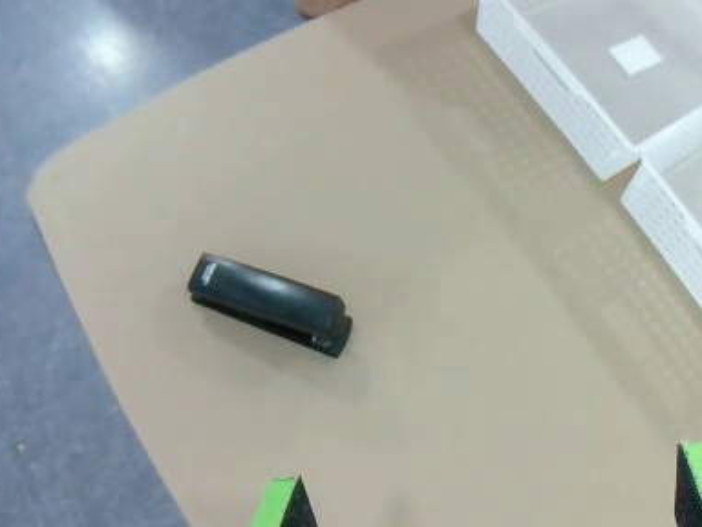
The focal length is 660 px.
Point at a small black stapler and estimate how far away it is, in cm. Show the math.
Location: (300, 313)
Endpoints: (194, 271), (349, 332)
Size in pixels = sqrt((349 - 194)^2 + (332 - 271)^2) = 167 px
Real size ≈ 11.9 cm
Distance from the camera = focal length * real size / size in pixels = 660 * 11.9 / 167 = 47.0 cm
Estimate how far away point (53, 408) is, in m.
1.254
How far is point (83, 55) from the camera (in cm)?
154.1
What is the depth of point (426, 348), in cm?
49.6
